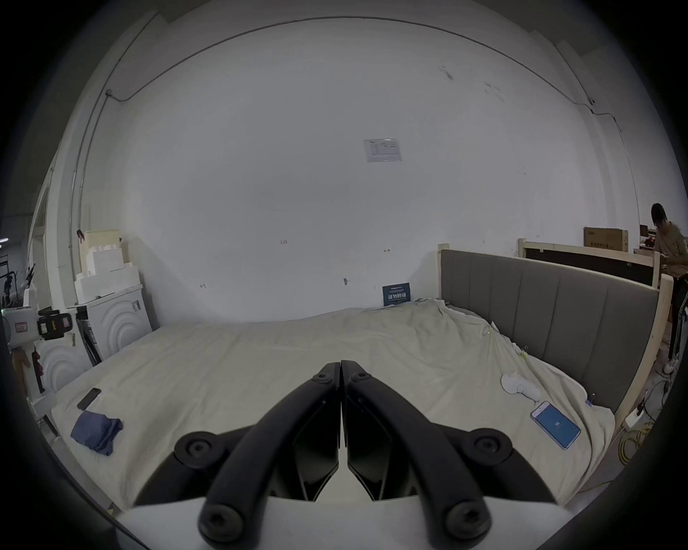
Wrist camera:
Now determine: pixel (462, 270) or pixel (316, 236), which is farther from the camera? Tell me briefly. Probably pixel (316, 236).
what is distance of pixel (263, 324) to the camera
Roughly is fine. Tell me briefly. It's roughly 1131 millimeters from the lens.
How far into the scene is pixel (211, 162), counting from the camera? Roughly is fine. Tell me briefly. Around 1066 millimeters.
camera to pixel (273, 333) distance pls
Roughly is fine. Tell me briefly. I'd estimate 998 millimeters.
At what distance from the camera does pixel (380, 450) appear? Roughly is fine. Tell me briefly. Estimated at 61 millimeters.
